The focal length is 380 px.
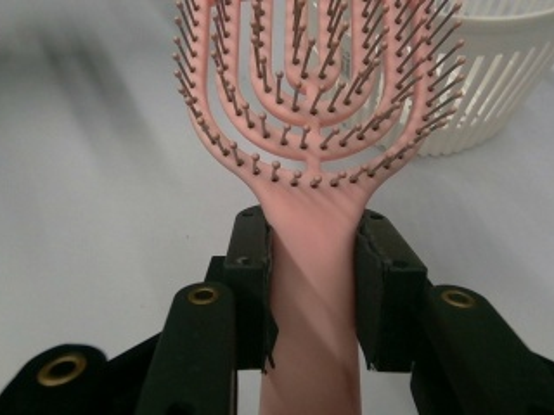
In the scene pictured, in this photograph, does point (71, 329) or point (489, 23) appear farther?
point (71, 329)

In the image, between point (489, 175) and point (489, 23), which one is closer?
point (489, 23)

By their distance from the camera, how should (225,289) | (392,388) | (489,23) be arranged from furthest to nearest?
(392,388)
(489,23)
(225,289)

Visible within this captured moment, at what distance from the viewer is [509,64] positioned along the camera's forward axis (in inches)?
6.91

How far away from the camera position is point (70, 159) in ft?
0.867

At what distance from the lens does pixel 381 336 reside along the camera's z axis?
0.073m

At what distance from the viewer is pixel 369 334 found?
7.8 cm

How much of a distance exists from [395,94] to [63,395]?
8.3 cm

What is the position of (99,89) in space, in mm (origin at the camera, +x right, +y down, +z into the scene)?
(-142, -95, 298)

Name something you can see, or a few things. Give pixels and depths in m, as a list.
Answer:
- basket (511,70): 0.178 m
- brush (312,113): 0.083 m

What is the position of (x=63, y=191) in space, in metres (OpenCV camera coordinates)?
(-0.145, -0.011, 0.251)

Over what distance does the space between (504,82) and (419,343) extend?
16.8 centimetres

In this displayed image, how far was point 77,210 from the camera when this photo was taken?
0.242 m

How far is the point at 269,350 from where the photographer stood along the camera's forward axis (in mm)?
78

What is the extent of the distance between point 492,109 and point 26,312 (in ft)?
0.930

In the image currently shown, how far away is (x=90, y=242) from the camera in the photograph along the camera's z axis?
0.754ft

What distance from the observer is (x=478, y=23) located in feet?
0.501
